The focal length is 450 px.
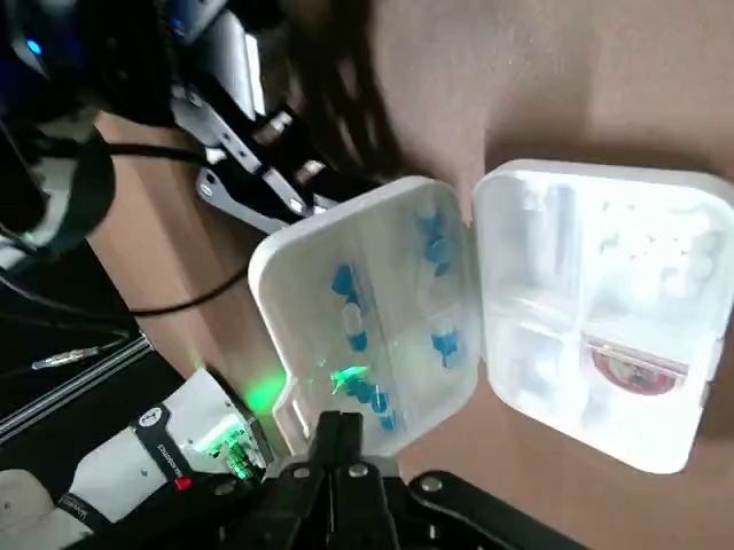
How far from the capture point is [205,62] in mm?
169

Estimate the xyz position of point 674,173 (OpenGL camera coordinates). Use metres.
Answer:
(0.079, 0.027, -0.114)

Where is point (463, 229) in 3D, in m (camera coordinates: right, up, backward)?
(0.036, 0.018, -0.169)

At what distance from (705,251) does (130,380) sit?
55.33 inches

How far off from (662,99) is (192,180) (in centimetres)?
35.0

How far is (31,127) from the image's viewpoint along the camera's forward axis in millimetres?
178

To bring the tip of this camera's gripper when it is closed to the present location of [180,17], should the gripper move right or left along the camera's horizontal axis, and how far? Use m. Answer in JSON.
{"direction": "left", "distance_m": 0.060}

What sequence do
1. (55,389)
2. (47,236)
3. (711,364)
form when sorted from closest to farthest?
(711,364)
(47,236)
(55,389)

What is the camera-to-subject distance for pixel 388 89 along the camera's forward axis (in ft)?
0.58

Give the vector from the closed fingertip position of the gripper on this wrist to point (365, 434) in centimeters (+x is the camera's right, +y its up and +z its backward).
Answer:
(0.7, -1.0, -2.6)

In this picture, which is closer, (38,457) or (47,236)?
(47,236)

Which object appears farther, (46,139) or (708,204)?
(46,139)

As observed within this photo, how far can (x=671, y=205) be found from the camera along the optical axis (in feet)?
0.37

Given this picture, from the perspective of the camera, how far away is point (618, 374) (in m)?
0.15

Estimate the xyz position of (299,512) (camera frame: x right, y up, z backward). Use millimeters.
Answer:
(-14, -48, -90)

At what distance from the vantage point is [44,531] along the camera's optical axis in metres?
0.66

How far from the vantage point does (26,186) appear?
0.617ft

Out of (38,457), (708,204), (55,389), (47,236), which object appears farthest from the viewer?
(55,389)

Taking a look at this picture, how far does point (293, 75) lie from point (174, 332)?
747mm

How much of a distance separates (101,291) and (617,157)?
135.4 cm

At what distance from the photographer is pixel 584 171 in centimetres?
12.5

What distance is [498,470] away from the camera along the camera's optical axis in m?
0.27

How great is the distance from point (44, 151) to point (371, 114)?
141 millimetres

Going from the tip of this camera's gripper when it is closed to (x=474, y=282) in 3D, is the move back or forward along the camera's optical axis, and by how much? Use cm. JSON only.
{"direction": "forward", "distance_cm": 2.4}

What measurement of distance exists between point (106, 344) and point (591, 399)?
1389 millimetres

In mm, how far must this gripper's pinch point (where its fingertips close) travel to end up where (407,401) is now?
40

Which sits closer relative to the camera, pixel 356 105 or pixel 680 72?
pixel 680 72
